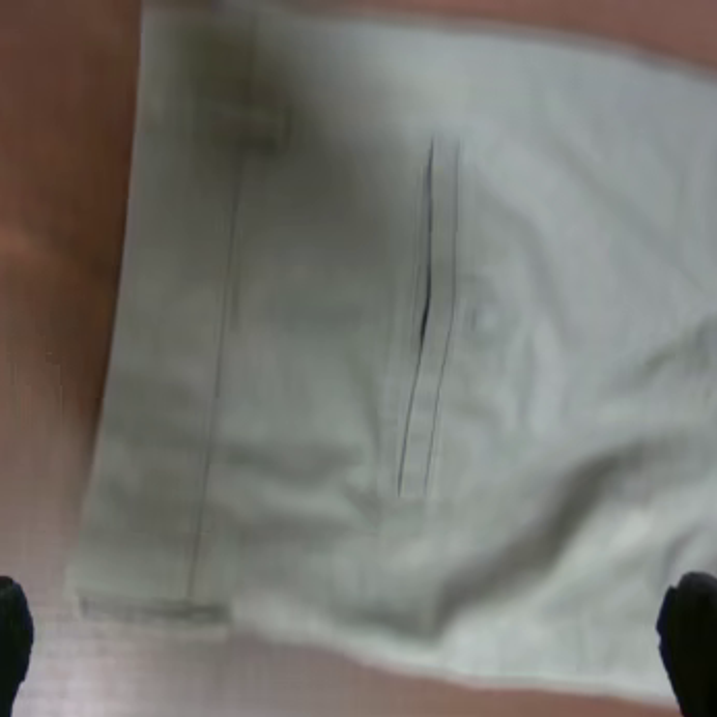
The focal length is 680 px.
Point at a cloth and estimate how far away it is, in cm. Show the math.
Location: (562, 328)
Opposite edges: (528, 685), (614, 51)
Size in the image = √((614 - 528)² + (685 - 51)²) = 640 px
Real size ≈ 27.6 cm
Distance from the camera = focal length × real size / size in the image = 680 × 27.6 / 640 = 29.3 cm
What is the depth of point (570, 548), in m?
0.277
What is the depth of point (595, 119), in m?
0.295
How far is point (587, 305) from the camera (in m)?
0.287
